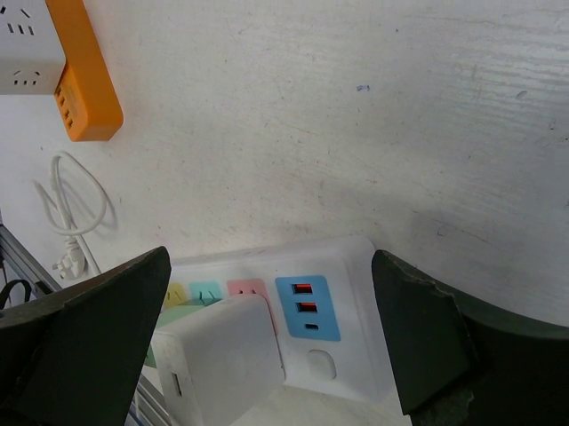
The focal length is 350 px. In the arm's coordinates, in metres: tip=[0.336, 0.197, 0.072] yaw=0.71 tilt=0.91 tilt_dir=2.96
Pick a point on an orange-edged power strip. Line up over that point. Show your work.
Orange-edged power strip: at (84, 71)
Where the gripper would land: (323, 236)
Gap right in the picture ~ -0.234 m
Gap up in the picture ~ 0.104 m
Picture right, in the arm's axes = (cos(yaw), sin(yaw)) = (cos(0.71), sin(0.71)) = (0.758, 0.652)
Picture up, in the arm's axes = (-sin(yaw), cos(yaw)) = (-0.652, 0.758)
Move = gap right * picture right + gap up * picture up = -0.234 * (0.758, 0.652) + 0.104 * (-0.652, 0.758) = (-0.245, -0.074) m
Target = tip + move = (0.336, 0.197) + (-0.245, -0.074) = (0.091, 0.123) m
Distance to move = sqrt((-0.245)**2 + (-0.074)**2) = 0.256 m
Lined up to begin with (within 0.02 m)? 0.256 >= 0.02, so no
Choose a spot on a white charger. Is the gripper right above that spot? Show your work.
White charger: at (221, 358)
Where the gripper would land: (323, 236)
Gap right in the picture ~ -0.021 m
Gap up in the picture ~ -0.054 m
Picture right, in the arm's axes = (cos(yaw), sin(yaw)) = (cos(0.71), sin(0.71)) = (0.758, 0.652)
Picture up, in the arm's axes = (-sin(yaw), cos(yaw)) = (-0.652, 0.758)
Move = gap right * picture right + gap up * picture up = -0.021 * (0.758, 0.652) + (-0.054) * (-0.652, 0.758) = (0.019, -0.055) m
Target = tip + move = (0.336, 0.197) + (0.019, -0.055) = (0.355, 0.142) m
Distance to move = sqrt(0.019**2 + (-0.055)**2) = 0.058 m
Lined up (within 0.02 m)? 0.058 >= 0.02, so no
